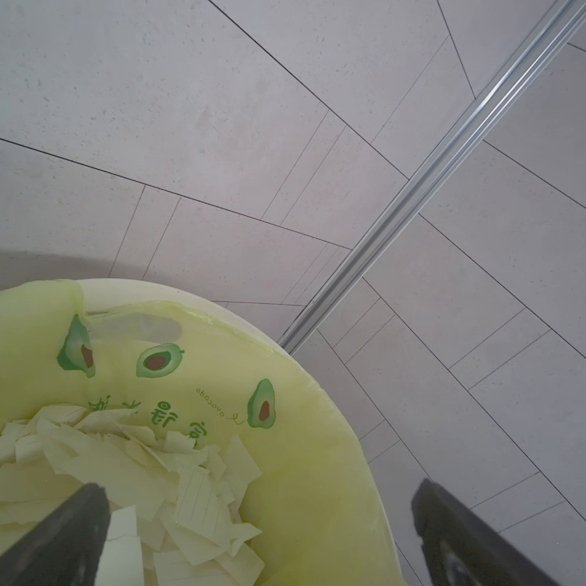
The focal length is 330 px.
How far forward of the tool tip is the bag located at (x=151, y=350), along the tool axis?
approx. 15.5 centimeters
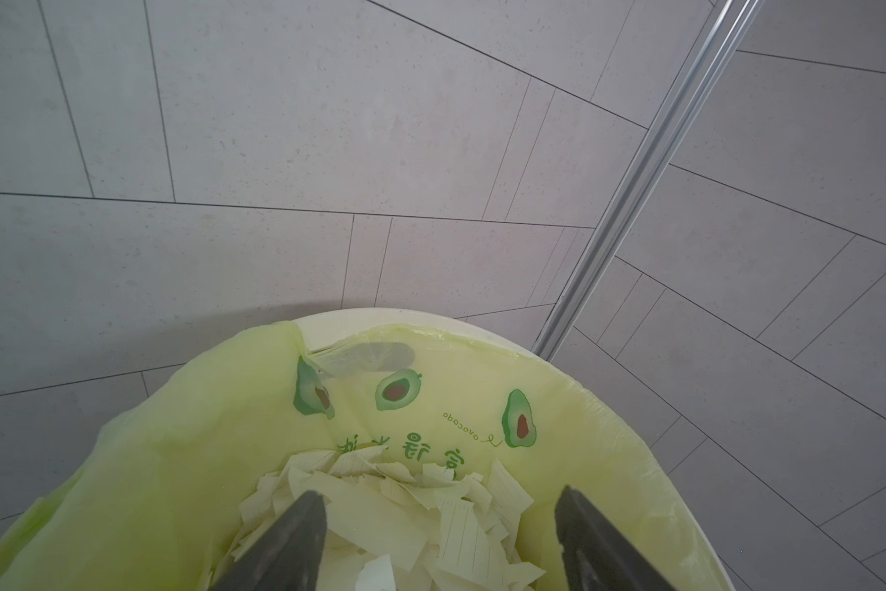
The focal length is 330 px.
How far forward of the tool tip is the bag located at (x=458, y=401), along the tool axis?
approx. 14.4 centimeters
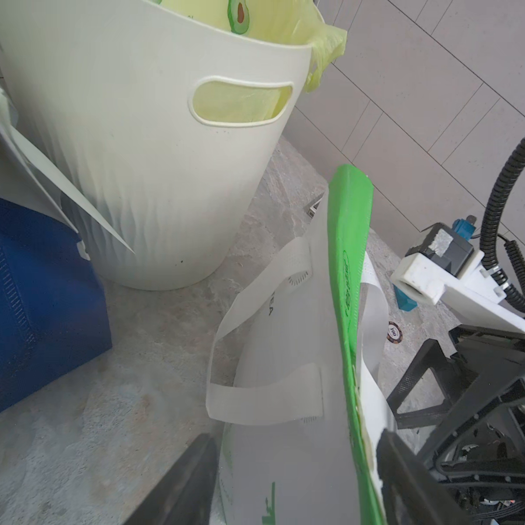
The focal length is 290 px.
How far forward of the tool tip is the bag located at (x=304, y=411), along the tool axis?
approx. 4.5 centimeters
